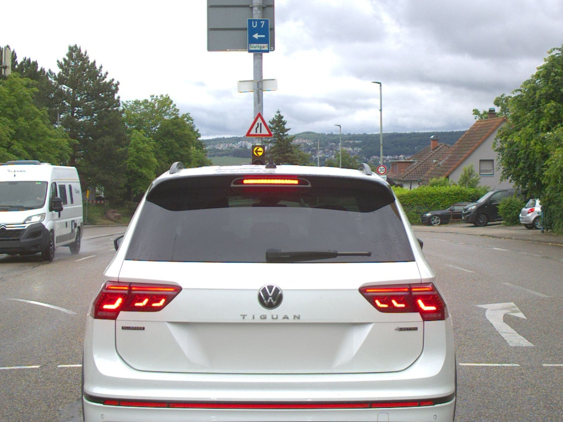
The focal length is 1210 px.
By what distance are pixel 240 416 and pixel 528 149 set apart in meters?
43.8

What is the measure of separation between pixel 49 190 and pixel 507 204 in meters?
34.2

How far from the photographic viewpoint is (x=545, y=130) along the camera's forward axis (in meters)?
47.2

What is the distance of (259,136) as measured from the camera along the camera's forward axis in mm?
35183

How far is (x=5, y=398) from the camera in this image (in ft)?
29.8

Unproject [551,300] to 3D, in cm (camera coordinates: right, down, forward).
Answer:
(396, 130, 1762)

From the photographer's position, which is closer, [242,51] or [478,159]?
[242,51]

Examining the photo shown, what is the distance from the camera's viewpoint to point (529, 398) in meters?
9.06

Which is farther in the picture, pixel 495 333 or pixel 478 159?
pixel 478 159

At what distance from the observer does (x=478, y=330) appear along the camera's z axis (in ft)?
44.8

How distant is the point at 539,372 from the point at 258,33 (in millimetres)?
25513

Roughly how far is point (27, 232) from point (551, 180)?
24845mm

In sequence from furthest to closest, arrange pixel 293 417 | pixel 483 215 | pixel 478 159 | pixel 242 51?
pixel 478 159
pixel 483 215
pixel 242 51
pixel 293 417

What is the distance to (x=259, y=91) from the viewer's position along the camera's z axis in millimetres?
35581

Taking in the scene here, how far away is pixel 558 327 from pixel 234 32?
22902 mm

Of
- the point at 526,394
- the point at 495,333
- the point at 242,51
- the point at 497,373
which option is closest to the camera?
the point at 526,394

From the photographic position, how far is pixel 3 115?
6625 centimetres

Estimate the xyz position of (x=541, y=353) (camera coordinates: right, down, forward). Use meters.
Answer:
(2.52, 1.38, 11.70)

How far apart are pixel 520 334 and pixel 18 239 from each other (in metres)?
18.9

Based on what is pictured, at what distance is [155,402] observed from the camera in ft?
17.4

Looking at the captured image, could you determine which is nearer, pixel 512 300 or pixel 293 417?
pixel 293 417

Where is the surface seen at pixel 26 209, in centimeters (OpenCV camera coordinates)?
(-637, -3, 3019)

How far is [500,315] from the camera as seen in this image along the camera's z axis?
15.4 m
